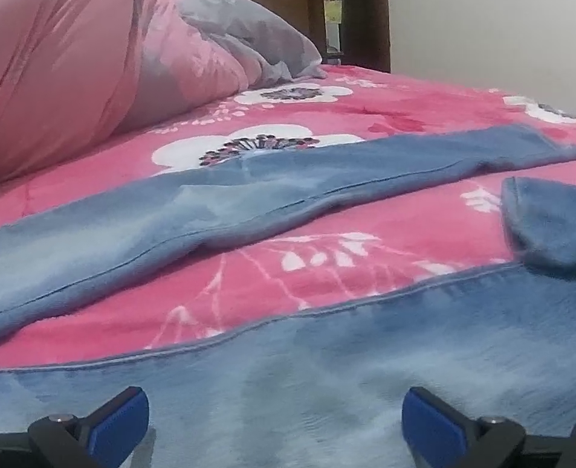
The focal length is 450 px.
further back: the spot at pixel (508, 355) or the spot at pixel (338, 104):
spot at pixel (338, 104)
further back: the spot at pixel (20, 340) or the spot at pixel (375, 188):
spot at pixel (375, 188)
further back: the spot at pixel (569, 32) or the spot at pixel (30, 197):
spot at pixel (569, 32)
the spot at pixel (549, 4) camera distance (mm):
1271
